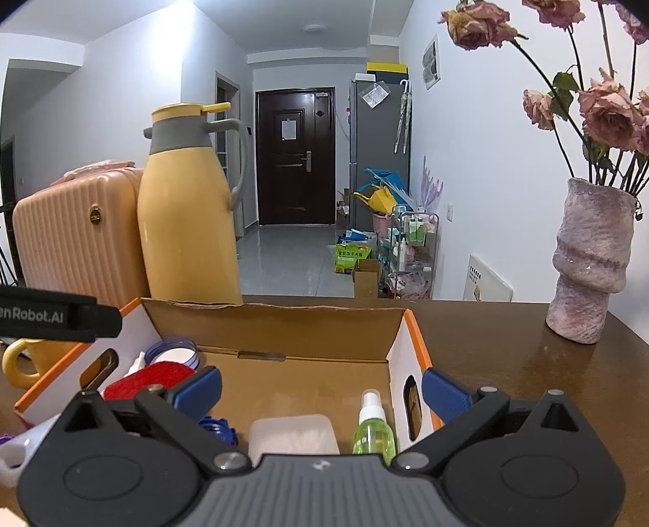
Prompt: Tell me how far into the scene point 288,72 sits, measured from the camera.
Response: 13.1 feet

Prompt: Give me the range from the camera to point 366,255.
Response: 8.6 feet

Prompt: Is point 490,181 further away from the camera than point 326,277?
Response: No

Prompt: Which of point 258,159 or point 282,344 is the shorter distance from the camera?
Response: Point 282,344

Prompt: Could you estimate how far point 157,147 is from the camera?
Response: 1.2 feet

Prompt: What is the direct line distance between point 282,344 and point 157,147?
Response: 1.0 feet

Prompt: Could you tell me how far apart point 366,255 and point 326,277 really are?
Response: 1.4 feet

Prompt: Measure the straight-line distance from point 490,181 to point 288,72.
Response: 13.1 feet

